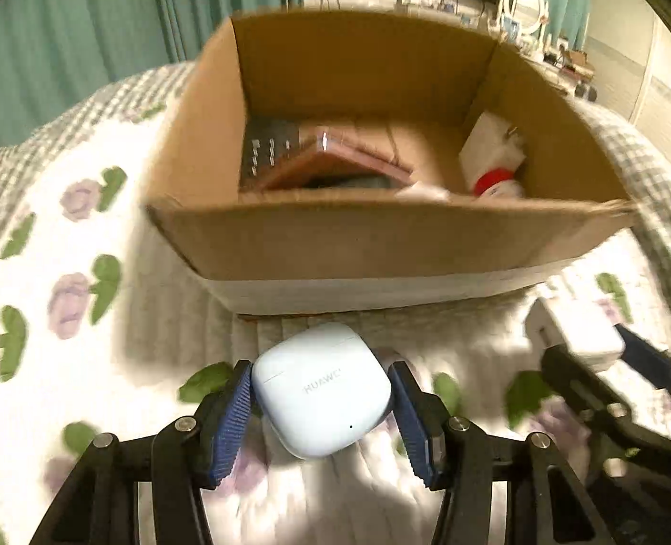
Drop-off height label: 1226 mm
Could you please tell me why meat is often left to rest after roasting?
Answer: Resting lets the juices settle back through the meat, so less is lost when it is carved.
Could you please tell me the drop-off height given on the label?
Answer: The drop-off height on the label is 1226 mm.
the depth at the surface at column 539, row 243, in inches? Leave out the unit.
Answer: 3.7
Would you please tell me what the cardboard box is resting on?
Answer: The cardboard box is resting on a quilted cover with a floral pattern.
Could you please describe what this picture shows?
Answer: A black two-fingered gripper holds a small, rounded white case in front of an open cardboard box with a few items inside, all above a floral quilted cover.
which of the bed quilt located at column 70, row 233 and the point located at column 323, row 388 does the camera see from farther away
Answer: bed quilt
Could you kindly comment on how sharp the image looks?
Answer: The image is somewhat soft, with the items inside the box looking a little blurry.
